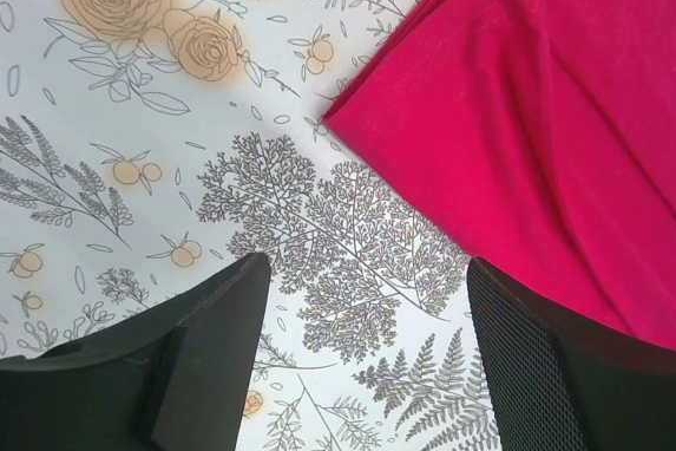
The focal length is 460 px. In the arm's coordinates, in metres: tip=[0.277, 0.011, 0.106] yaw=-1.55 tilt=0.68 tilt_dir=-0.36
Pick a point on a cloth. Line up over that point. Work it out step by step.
Cloth: at (557, 108)
Spot straight below the gripper: (314, 200)
Error right in the picture ≈ 0.132 m
Error up in the picture ≈ 0.046 m
Picture right, in the arm's axes = (cos(yaw), sin(yaw)) = (cos(-1.55), sin(-1.55)) = (0.021, -1.000)
Picture up, in the arm's axes = (-sin(yaw), cos(yaw)) = (1.000, 0.021)
Move = error right × picture right + error up × picture up = 0.132 × (0.021, -1.000) + 0.046 × (1.000, 0.021) = (0.049, -0.131) m
New position = tip + move = (0.277, 0.011) + (0.049, -0.131) = (0.326, -0.120) m
Length of the move = √(0.049² + (-0.131)²) = 0.140 m
Lined up already (within 0.02 m)? 0.140 ≥ 0.02, so no
